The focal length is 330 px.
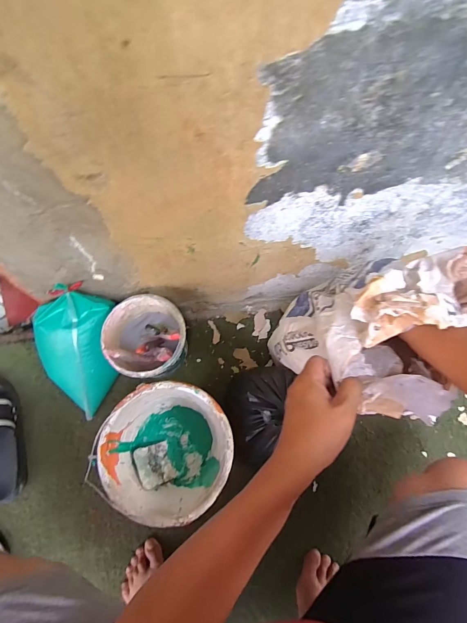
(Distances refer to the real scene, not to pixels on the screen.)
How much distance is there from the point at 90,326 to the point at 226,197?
435 millimetres

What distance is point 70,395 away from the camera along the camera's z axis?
765 mm

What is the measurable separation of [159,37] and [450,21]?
246 millimetres

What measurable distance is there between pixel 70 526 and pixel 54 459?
0.150 m

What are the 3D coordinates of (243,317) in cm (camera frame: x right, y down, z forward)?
(2.5, 1.5, 84.2)

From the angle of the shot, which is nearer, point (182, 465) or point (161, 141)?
point (161, 141)

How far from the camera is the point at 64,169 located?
0.388 m

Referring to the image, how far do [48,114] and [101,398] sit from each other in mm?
618

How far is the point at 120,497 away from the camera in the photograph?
1.973 ft

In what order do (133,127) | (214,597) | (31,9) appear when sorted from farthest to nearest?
(133,127) > (214,597) > (31,9)

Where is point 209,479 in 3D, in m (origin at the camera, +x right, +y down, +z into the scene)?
(-0.047, 0.337, 0.659)

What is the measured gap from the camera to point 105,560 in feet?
2.318

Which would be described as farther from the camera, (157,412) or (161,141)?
(157,412)

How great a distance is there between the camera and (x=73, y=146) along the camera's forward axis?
35.4 centimetres

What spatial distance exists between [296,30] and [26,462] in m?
0.923

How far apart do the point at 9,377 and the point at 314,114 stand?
882mm

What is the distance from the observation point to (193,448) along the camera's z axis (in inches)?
29.67

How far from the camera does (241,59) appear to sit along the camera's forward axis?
29.0 cm

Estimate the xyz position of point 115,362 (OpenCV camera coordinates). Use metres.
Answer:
(-0.239, 0.103, 0.662)

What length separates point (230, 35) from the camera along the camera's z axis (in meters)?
0.271

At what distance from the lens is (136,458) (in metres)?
0.690

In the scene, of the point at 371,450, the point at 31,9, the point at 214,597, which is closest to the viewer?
the point at 31,9

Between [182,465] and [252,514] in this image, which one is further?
[182,465]
